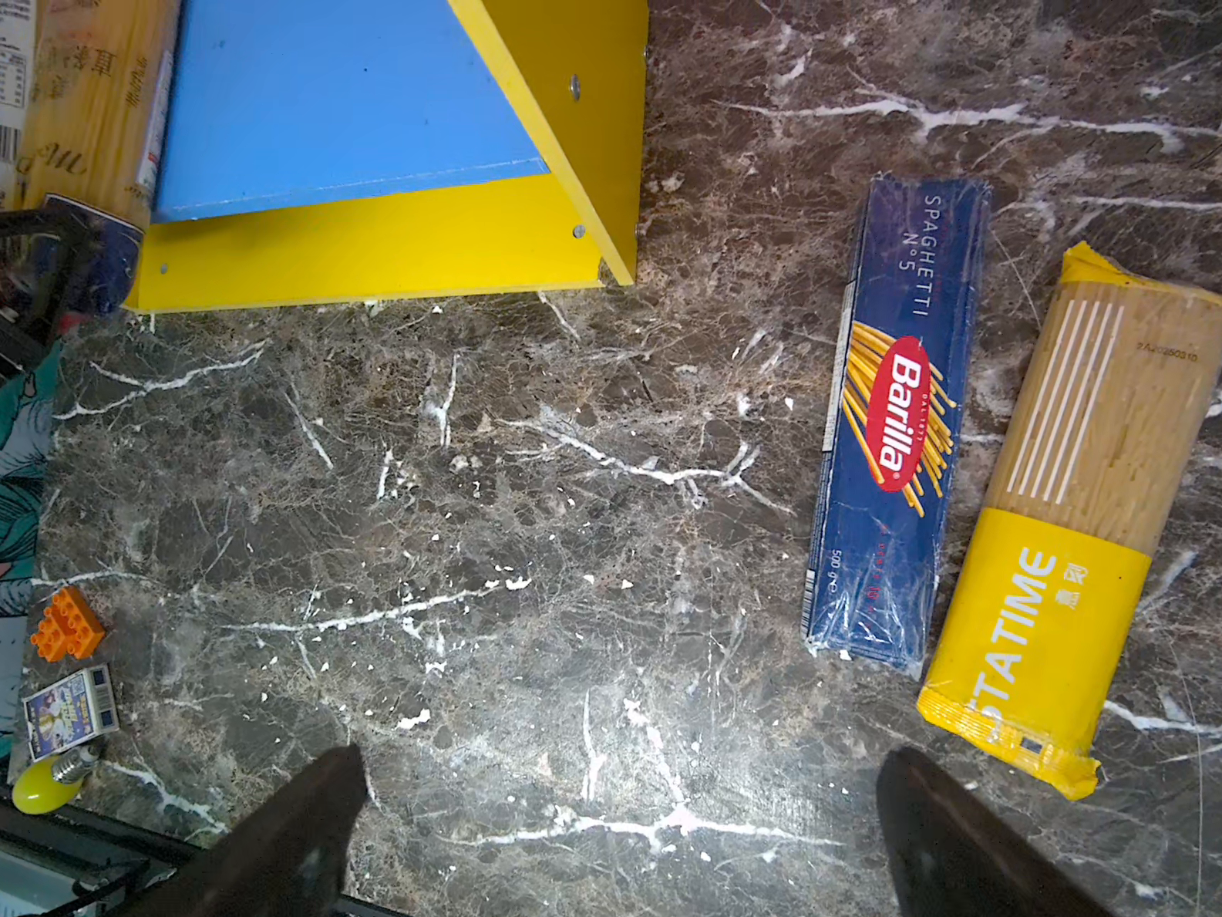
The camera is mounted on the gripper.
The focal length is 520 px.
- Sweeping sideways from the photo's centre, which direction gets you to the edge without ever passing the orange toy brick located at column 72, row 631, left or right?
Options: right | left
- right
- Suppose a toy car drives from the yellow bulb straight to the photo's right side. Does it have to cross the middle of the photo?
Options: yes | no
- yes
- Cropping away the half of the image with the yellow-ended bag located at column 1136, row 338, which half would be kept, left or right?
Options: left | right
- left
- If this photo were printed on thin paper, held up to a light and viewed from the back, on which side would the orange toy brick located at column 72, row 631 be: left or right?
Options: left | right
- right
